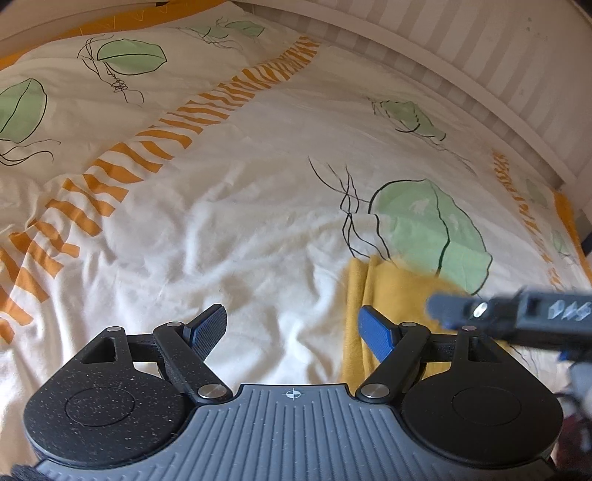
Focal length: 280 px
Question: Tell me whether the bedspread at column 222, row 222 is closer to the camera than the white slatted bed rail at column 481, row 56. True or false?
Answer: true

